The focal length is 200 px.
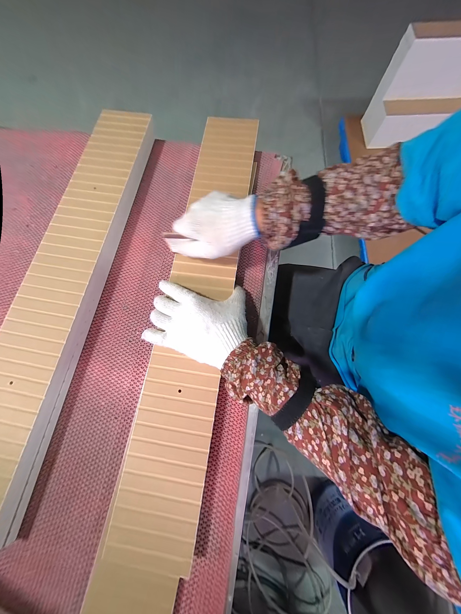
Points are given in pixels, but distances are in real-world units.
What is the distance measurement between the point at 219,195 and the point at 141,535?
46.9 cm

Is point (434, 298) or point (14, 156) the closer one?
point (434, 298)

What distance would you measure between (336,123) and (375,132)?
32.6 cm

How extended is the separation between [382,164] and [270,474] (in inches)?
44.21

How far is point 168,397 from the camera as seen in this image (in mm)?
303

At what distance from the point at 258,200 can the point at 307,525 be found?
120.6cm

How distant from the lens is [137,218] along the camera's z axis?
0.422 metres

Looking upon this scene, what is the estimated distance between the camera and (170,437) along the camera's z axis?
0.288 metres

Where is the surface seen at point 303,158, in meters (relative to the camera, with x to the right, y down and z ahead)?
(0.460, -0.938, 1.275)

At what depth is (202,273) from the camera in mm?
351

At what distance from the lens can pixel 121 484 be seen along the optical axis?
0.901 ft

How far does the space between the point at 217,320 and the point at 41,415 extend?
291 mm

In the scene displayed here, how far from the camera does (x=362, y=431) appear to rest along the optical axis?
0.218 meters

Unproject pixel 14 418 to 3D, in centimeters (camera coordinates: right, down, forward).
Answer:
(-30.4, 15.7, 28.3)

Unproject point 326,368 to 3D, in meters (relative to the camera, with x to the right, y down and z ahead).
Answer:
(0.184, 0.117, 0.387)

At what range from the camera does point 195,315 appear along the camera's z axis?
0.291 m

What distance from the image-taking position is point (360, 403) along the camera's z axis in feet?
0.811

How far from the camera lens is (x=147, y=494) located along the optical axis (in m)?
0.269

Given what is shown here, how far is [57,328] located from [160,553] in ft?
1.107

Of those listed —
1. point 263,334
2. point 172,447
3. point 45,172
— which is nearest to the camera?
point 172,447

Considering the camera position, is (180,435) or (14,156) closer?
(180,435)

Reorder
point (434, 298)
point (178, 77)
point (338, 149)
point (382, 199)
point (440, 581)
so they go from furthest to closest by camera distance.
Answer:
point (178, 77), point (338, 149), point (382, 199), point (434, 298), point (440, 581)

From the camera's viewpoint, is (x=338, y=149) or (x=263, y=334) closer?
(x=263, y=334)
